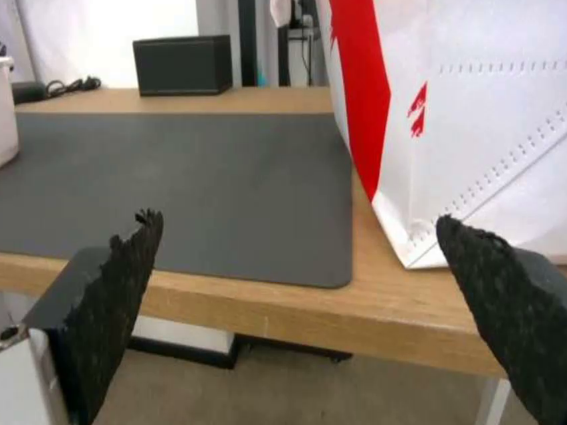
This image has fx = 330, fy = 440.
1. Can you tell how far the spot at <199, 407> is from the camera (mm)? Leave out the unit.
1102
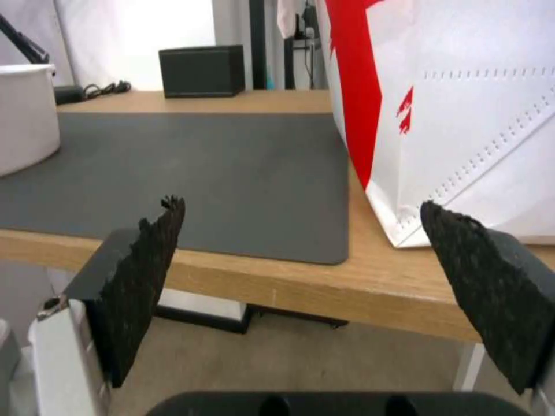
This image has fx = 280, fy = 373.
2. Can you tell how far the spot at <507, 71> is from the camera (mm)? Leave out the unit.
167
